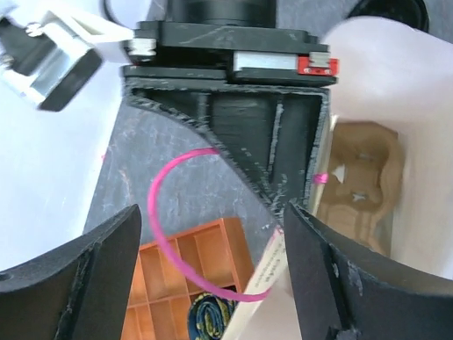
Say whether the arm needs to shift left or right to align with the black lid near (x=398, y=3). right
